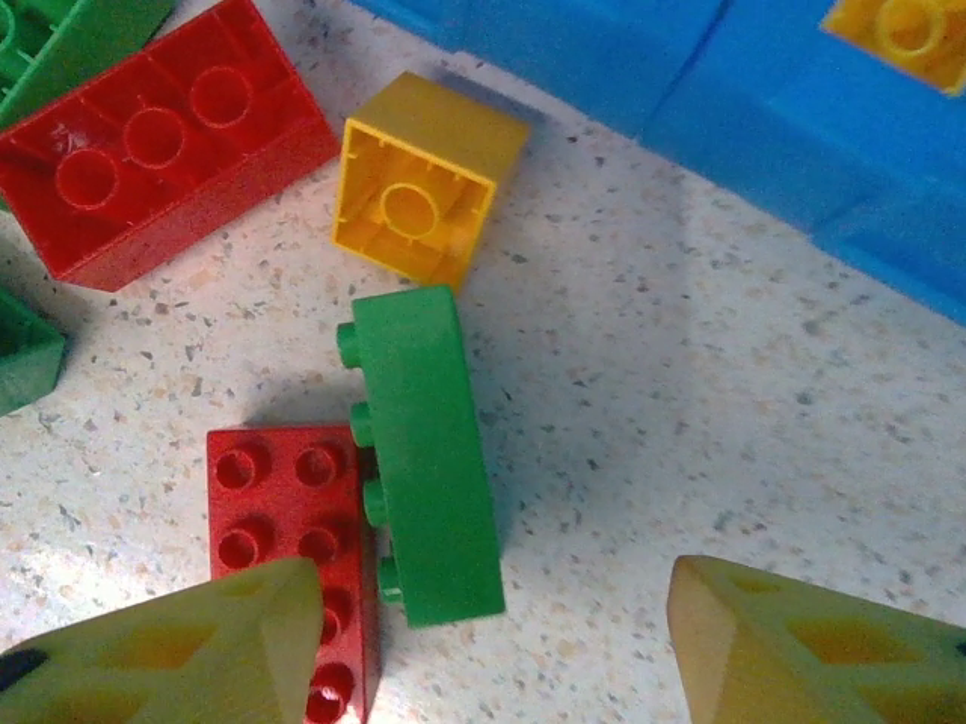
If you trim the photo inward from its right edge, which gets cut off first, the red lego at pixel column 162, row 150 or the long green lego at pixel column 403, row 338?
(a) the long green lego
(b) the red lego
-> a
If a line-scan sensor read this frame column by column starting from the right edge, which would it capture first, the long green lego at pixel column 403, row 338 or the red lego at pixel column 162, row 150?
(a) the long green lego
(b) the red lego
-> a
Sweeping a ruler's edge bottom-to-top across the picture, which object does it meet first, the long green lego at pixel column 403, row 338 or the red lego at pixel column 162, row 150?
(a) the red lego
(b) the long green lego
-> b
